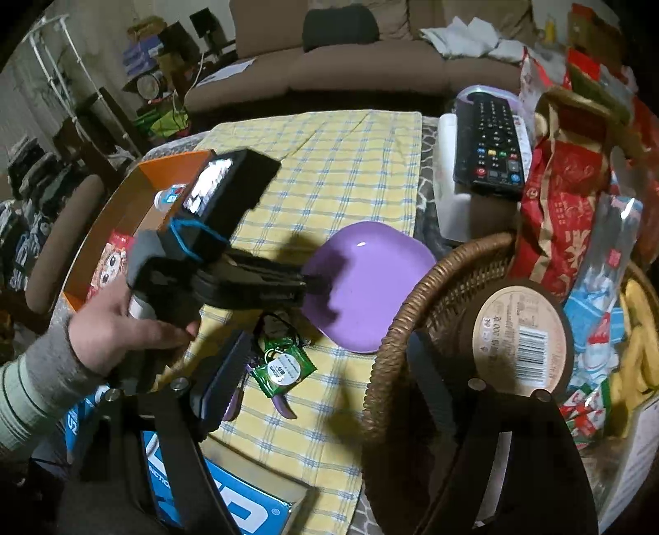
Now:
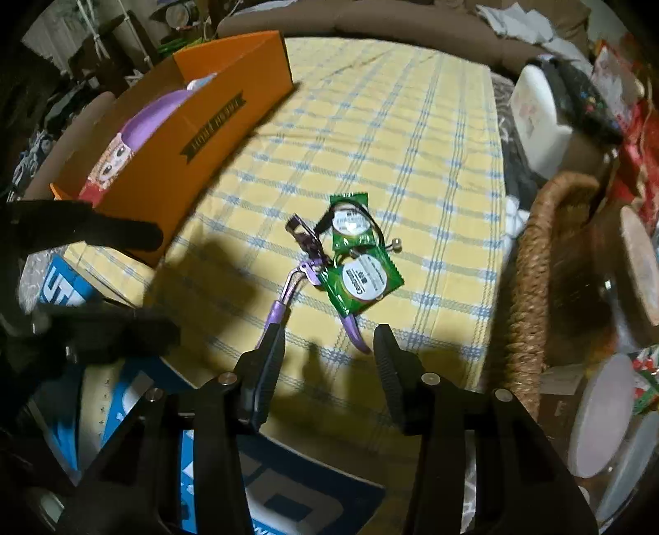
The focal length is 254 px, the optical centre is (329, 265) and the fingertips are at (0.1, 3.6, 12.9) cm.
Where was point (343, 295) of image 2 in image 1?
[270, 382]
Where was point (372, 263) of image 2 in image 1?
[288, 359]
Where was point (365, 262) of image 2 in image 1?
[283, 359]
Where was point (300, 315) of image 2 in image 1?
[250, 394]
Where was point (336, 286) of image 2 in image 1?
[264, 378]
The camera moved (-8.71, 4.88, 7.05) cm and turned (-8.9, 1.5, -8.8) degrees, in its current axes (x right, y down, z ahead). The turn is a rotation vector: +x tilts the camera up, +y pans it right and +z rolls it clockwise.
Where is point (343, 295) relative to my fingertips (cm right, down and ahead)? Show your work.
In image 1: (270, 382)
Lens distortion: too large to triangulate
Depth ≈ 16.4 cm
Right of the camera = (x - centre x) × depth / focal length = (343 - 329) × 16.4 / 254 = 0.9 cm
Down from the camera = (y - centre y) × depth / focal length = (295 - 265) × 16.4 / 254 = 1.9 cm
From the fingertips = (right, down, depth) - fingertips = (0.9, 1.9, 16.4) - (0.1, 3.6, 12.9) = (0.8, -1.7, 3.5) cm
Between the fingers? no
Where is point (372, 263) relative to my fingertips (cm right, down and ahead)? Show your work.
In image 1: (288, 359)
Lens distortion: small
Without the rotation = (288, 359) rotated by (8.9, -1.5, 8.8) degrees = (273, 309)
Disparity in x = 273 - 372 = -99 px
Pixels from centre = 273 - 329 = -56 px
Depth = (focal length × move right - pixels from centre × move ahead) / disparity = (254 × (-8.71) - (-56) × 7.05) / (-99) = (-2212.34 - (-394.8)) / (-99) = -1817.54 / (-99) = 18.4 cm
Right of the camera = (x - centre x) × depth / focal length = (372 - 329) × 18.4 / 254 = 3.1 cm
Down from the camera = (y - centre y) × depth / focal length = (263 - 265) × 18.4 / 254 = -0.1 cm
From the fingertips = (right, down, depth) - fingertips = (3.1, -0.1, 18.4) - (0.1, 3.6, 12.9) = (3.0, -3.7, 5.5) cm
Between the fingers? no
